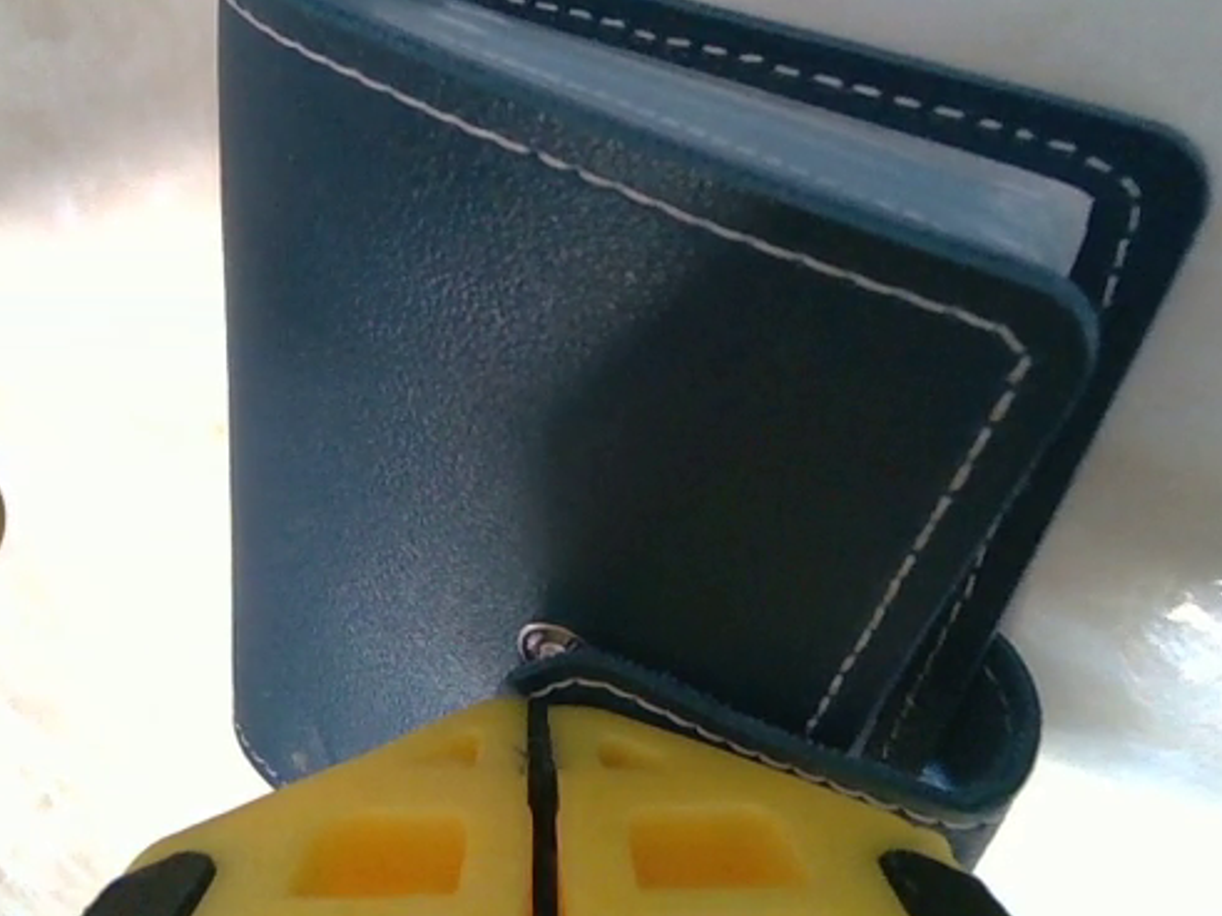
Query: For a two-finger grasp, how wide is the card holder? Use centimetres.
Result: 5.5 centimetres
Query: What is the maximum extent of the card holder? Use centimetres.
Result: 7.8 centimetres.
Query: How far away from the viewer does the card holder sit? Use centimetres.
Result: Estimated at 7.0 centimetres.
